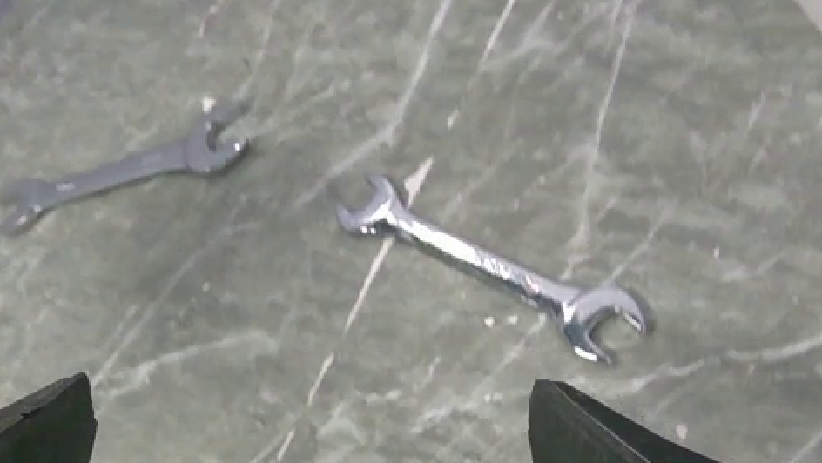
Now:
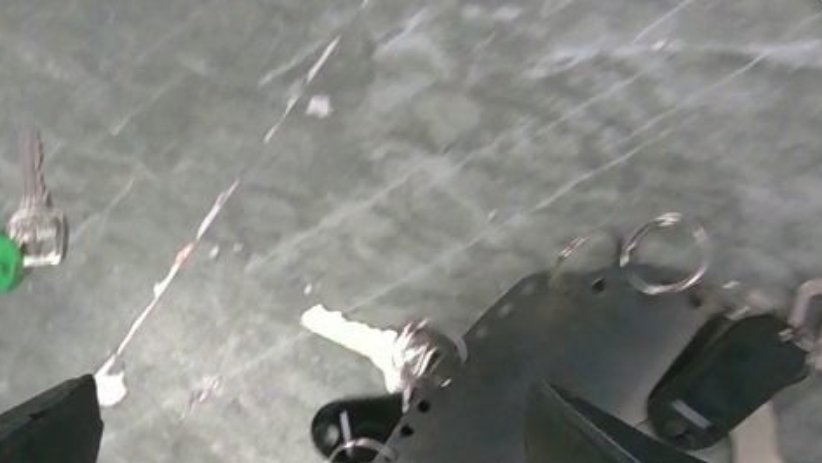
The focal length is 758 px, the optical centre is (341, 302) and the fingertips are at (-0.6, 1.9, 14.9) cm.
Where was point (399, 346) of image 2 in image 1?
out of view
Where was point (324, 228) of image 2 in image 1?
out of view
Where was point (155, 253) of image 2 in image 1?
out of view
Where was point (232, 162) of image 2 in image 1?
out of view
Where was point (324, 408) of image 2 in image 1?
out of view
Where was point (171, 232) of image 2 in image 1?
out of view
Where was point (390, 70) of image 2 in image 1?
[327, 444]
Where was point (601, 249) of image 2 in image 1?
out of view
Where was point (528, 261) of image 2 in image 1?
out of view
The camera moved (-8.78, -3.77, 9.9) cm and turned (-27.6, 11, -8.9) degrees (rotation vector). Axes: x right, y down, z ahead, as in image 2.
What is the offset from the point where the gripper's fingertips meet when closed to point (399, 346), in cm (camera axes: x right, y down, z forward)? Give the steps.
In image 1: out of view, so can't triangulate
Depth by eye ≈ 24.4 cm
Right of the camera = (x - centre x) · depth / focal length = (399 - 341) · 24.4 / 758 = 1.9 cm
Down from the camera = (y - centre y) · depth / focal length = (346 - 302) · 24.4 / 758 = 1.4 cm
From the fingertips = (right, down, depth) - fingertips = (1.9, 1.4, 24.4) - (-0.6, 1.9, 14.9) = (2.5, -0.5, 9.5) cm
Would the fingertips close on that exact spot? no
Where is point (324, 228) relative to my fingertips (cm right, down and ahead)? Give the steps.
In image 1: out of view, so can't triangulate
Depth by eye ≈ 25.1 cm
Right of the camera = (x - centre x) · depth / focal length = (324 - 341) · 25.1 / 758 = -0.6 cm
Down from the camera = (y - centre y) · depth / focal length = (228 - 302) · 25.1 / 758 = -2.5 cm
From the fingertips = (right, down, depth) - fingertips = (-0.6, -2.5, 25.1) - (-0.6, 1.9, 14.9) = (0.0, -4.4, 10.2) cm
Would the fingertips close on that exact spot? no
